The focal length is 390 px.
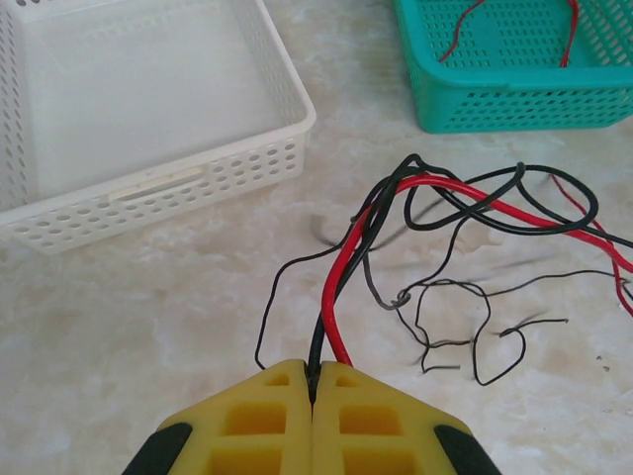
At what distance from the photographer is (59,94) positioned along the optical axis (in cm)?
40.0

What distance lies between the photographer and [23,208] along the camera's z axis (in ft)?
0.84

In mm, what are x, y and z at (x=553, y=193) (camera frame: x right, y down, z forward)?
(224, -43, 354)

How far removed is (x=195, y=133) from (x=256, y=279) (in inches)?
6.40

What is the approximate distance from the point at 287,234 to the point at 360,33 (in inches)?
10.37

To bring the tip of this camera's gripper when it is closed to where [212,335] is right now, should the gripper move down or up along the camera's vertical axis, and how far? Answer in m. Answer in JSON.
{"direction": "down", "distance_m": 0.040}

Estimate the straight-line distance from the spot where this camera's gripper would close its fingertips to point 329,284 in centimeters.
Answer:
2.4

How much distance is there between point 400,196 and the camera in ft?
1.16

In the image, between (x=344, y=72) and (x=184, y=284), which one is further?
(x=344, y=72)

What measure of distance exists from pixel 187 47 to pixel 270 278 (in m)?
0.28

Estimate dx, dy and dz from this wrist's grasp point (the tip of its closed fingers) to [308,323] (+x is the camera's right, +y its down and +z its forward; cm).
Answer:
(-0.2, 3.0, 21.3)

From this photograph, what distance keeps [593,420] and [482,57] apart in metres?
0.36

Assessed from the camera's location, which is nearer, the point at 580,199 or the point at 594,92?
the point at 594,92

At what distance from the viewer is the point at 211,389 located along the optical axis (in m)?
0.29

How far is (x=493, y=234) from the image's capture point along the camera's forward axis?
13.29 inches

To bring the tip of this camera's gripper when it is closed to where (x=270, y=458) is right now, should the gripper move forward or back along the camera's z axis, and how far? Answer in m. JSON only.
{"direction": "back", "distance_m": 0.034}

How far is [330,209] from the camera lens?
34.8 cm

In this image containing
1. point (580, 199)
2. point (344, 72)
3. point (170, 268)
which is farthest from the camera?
point (344, 72)

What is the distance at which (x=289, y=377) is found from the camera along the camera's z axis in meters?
0.08

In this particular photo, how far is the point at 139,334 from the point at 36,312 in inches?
3.53

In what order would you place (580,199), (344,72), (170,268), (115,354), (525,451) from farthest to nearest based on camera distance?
(344,72) → (580,199) → (170,268) → (115,354) → (525,451)

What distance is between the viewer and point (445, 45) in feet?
1.40

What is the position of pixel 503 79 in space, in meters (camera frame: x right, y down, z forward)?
(0.136, -0.113, 0.270)

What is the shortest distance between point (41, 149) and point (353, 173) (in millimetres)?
302

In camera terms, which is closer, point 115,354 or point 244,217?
point 115,354

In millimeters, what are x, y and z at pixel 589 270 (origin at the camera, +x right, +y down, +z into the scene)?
(236, 25, 324)

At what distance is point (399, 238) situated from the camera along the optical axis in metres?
0.34
